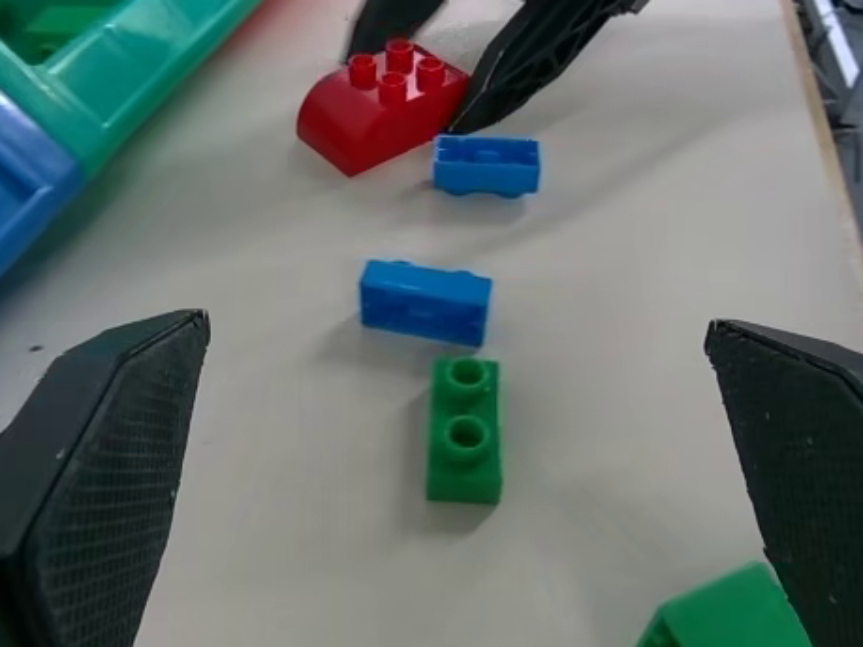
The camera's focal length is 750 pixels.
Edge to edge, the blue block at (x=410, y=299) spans 1.7 centimeters.
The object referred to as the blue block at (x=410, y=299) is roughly 3.3 centimeters long.
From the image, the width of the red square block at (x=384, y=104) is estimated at 3.5 centimeters.
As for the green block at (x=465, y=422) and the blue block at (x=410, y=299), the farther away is the blue block.
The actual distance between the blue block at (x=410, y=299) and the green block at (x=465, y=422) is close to 4.0 centimeters.
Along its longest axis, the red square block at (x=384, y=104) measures 5.5 centimeters.
